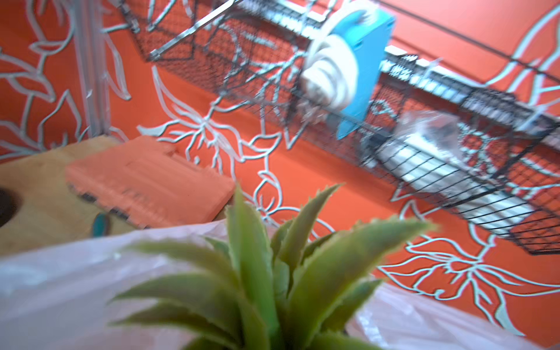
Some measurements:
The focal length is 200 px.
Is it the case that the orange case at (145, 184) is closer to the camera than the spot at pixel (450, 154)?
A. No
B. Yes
A. No
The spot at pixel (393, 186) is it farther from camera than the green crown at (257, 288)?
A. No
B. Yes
B. Yes
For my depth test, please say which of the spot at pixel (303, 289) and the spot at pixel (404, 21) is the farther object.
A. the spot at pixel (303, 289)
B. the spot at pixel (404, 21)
B. the spot at pixel (404, 21)
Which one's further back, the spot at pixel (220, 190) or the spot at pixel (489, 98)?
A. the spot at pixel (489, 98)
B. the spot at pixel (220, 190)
B. the spot at pixel (220, 190)
